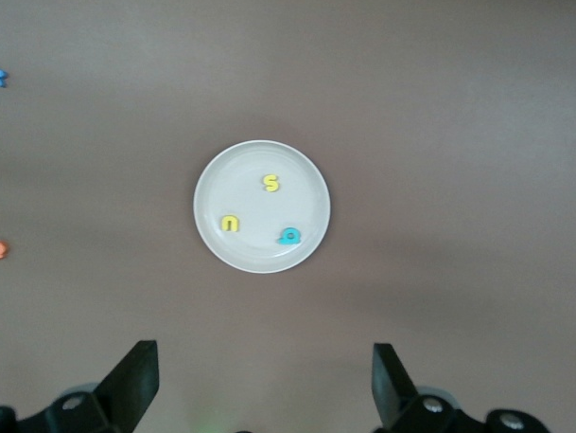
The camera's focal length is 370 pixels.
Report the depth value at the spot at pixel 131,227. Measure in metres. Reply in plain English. From the viewpoint of this photo, the spot at pixel 131,227 is 0.572 metres away.
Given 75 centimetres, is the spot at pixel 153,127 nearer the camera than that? Yes.
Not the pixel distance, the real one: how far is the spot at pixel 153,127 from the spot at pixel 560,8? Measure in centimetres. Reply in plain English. The straight-line distance between the spot at pixel 153,127 and the spot at pixel 560,8 is 58.9 centimetres.
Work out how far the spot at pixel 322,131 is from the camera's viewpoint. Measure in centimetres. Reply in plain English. The spot at pixel 322,131 lies at roughly 53.3 centimetres from the camera.
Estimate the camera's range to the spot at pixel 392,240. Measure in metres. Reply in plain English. From where the picture was taken, the spot at pixel 392,240 is about 0.566 metres away.
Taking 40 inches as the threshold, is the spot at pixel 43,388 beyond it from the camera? No.
